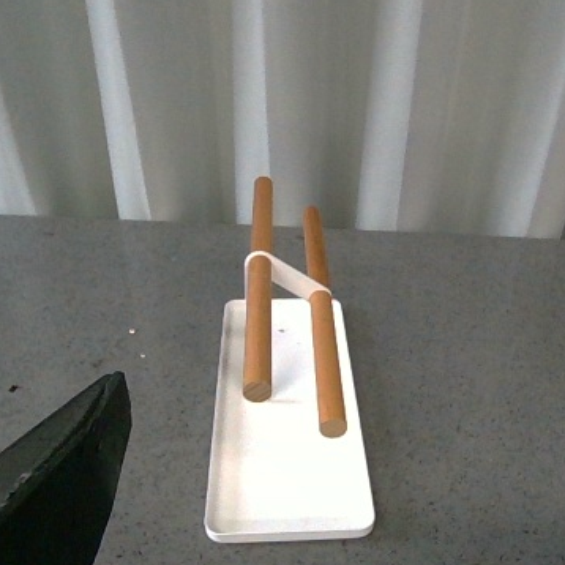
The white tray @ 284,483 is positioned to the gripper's left.
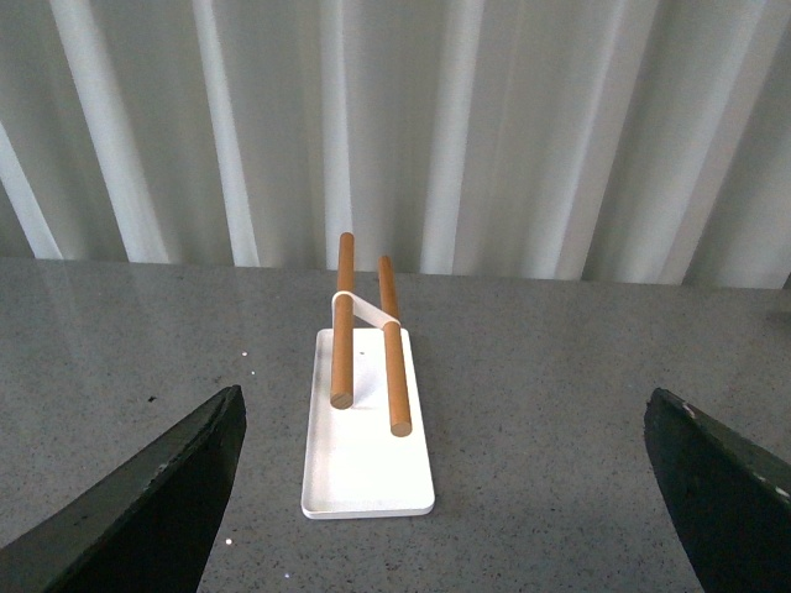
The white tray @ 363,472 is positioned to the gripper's left.
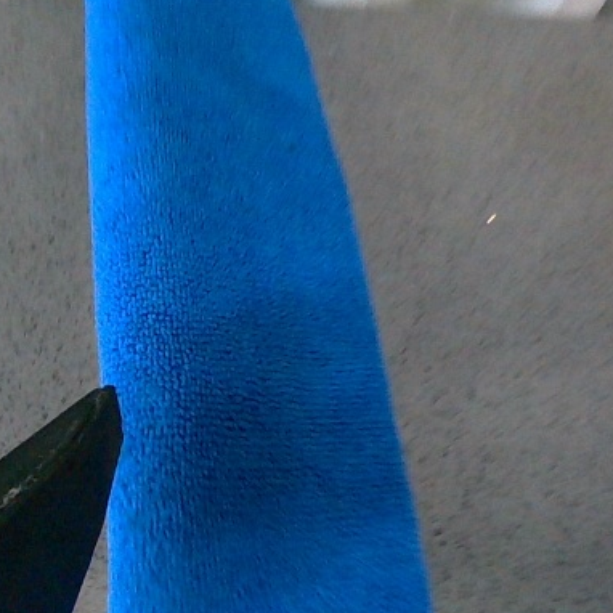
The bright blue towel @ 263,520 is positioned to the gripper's left.
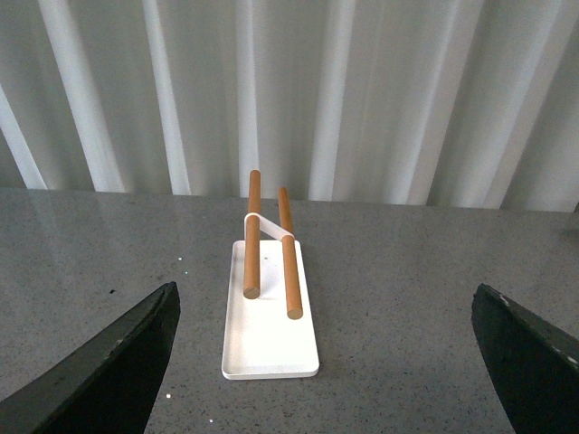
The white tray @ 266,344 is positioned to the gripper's left.
